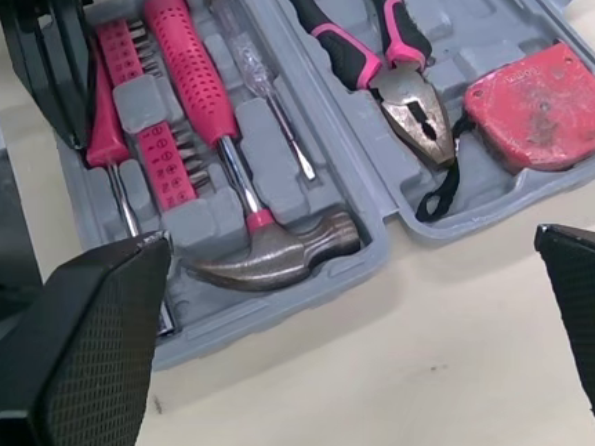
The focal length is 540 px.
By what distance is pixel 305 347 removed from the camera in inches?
8.85

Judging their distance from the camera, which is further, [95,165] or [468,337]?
[95,165]

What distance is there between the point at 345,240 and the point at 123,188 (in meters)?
0.11

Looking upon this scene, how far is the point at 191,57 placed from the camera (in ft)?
0.89

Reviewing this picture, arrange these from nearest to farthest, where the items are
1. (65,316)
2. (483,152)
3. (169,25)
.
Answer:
1. (65,316)
2. (483,152)
3. (169,25)

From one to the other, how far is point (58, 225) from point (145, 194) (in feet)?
0.16

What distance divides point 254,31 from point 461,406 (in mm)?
202

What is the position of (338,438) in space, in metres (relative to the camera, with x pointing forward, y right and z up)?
(0.209, 0.016, -0.082)

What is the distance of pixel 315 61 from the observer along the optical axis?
26.3 cm

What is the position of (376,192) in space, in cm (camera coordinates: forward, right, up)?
(23.3, 3.4, 1.3)

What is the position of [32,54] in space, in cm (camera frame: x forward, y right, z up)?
(23.4, -11.7, 7.4)

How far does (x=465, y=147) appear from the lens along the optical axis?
24.8 centimetres

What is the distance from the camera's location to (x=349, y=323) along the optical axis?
0.23 meters

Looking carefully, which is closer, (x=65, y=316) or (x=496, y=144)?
(x=65, y=316)

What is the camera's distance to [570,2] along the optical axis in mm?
282

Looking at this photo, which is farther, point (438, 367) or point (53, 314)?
point (438, 367)

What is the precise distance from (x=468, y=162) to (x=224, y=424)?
6.05 inches

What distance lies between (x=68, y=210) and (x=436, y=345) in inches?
7.13

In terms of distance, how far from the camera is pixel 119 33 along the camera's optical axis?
287 millimetres

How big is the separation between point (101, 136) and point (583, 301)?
0.22m

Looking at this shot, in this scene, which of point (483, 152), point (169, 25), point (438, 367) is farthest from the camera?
point (169, 25)

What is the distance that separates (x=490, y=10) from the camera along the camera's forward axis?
274 mm

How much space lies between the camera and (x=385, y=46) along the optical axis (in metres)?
0.27
